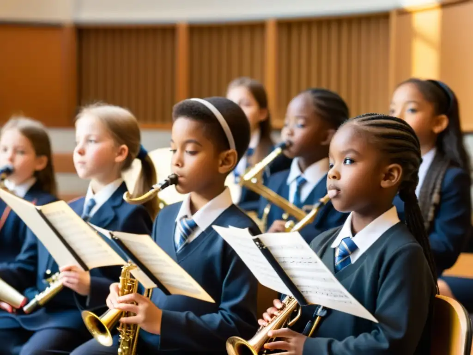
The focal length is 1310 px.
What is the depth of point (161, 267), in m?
2.416
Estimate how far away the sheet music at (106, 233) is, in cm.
250.3
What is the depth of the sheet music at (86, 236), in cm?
256.2
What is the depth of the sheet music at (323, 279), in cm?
224.6
